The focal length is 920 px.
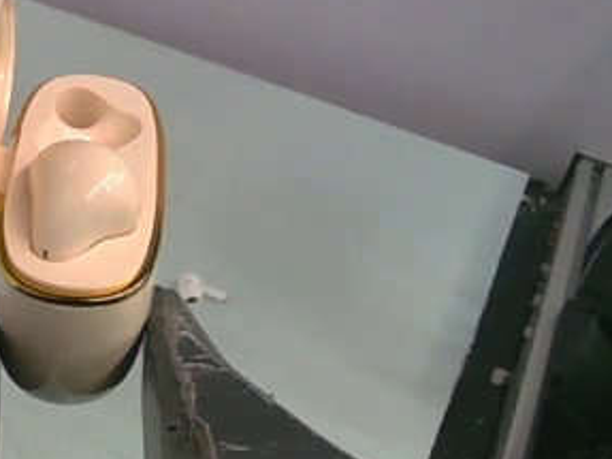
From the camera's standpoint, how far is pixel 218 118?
732 millimetres

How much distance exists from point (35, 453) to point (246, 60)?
20.04 inches

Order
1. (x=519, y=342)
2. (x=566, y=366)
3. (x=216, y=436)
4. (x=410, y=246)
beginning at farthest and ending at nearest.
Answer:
(x=410, y=246), (x=519, y=342), (x=566, y=366), (x=216, y=436)

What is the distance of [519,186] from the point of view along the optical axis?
75.8 centimetres

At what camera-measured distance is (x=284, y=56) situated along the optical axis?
84.4 cm

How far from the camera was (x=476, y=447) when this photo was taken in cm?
52.3

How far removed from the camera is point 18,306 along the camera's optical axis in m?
0.113

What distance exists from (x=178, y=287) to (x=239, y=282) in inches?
1.71

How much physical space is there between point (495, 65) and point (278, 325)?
0.351 meters

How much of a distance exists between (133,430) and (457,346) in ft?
0.702

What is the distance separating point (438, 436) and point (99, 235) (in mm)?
428

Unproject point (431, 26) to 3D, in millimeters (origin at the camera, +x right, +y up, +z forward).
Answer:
(99, 168, 794)

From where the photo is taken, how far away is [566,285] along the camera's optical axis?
0.654 m

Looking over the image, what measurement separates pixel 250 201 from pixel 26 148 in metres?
0.532

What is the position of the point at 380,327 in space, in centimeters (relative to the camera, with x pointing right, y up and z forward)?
(4.1, -5.8, 57.6)

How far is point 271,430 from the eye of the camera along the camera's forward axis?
9.1 centimetres

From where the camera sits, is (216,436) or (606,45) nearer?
(216,436)

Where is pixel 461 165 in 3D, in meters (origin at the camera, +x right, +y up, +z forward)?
(0.116, 0.051, 0.762)

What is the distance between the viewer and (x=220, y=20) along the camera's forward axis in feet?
2.773

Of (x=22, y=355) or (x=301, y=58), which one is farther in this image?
(x=301, y=58)

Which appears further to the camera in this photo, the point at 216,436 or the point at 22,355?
the point at 22,355

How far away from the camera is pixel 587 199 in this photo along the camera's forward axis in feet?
2.487

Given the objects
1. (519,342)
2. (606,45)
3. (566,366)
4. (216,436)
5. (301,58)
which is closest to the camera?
(216,436)
